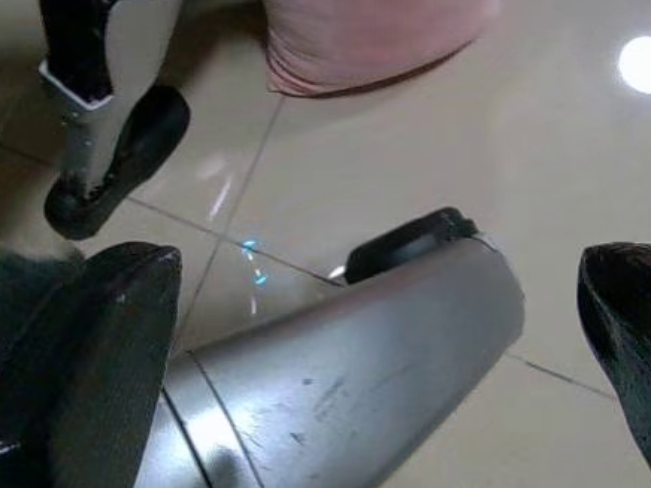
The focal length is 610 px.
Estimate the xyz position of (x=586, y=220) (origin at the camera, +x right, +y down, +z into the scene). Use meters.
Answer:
(0.281, -0.026, 0.651)

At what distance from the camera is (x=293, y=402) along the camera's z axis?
0.18 m

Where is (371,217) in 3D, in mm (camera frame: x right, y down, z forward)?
(48, -29, 649)

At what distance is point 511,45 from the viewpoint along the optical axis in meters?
0.66

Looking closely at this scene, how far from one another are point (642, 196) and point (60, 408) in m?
0.70

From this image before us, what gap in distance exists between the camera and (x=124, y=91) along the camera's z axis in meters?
0.49

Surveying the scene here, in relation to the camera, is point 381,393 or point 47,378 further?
point 381,393

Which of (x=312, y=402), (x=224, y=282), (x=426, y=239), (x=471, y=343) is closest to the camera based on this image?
(x=312, y=402)

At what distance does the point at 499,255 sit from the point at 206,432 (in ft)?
0.61

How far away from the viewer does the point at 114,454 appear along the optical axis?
7.9 centimetres

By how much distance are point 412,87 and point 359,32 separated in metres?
0.15

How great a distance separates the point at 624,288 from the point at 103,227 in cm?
63.1

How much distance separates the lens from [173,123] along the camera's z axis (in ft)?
2.10

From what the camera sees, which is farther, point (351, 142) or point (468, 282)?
point (351, 142)

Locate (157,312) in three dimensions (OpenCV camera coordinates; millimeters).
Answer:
(-26, 10, 93)

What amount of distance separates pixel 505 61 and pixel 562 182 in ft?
0.48

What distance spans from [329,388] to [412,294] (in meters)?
0.06

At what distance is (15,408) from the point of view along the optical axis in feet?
0.20

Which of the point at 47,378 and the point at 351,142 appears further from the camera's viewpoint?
the point at 351,142

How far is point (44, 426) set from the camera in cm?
6.2

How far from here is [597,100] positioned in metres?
0.66

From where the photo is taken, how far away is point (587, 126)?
2.165 feet

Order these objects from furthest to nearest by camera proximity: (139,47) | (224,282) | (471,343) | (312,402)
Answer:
(224,282)
(139,47)
(471,343)
(312,402)
